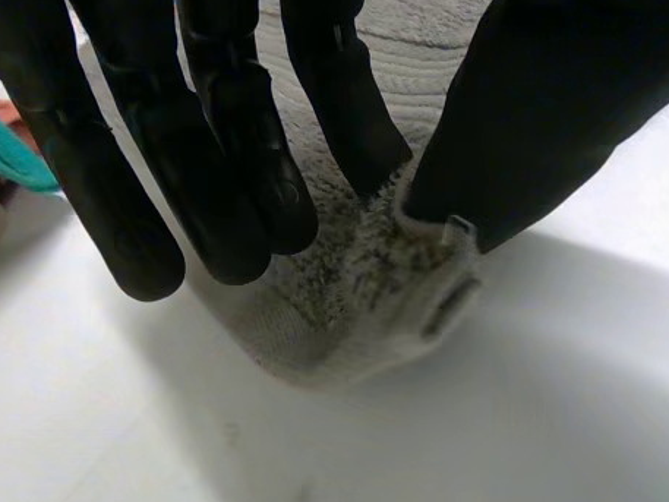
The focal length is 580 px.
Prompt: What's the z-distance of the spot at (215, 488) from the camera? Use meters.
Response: ~0.113 meters

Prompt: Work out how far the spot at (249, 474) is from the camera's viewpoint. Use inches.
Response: ~4.4 inches

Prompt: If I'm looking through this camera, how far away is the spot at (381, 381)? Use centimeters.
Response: ~11.5 centimeters

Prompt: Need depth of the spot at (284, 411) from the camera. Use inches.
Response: ~4.7 inches

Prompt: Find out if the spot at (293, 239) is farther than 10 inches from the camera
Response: No

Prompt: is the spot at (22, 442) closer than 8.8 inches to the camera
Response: Yes

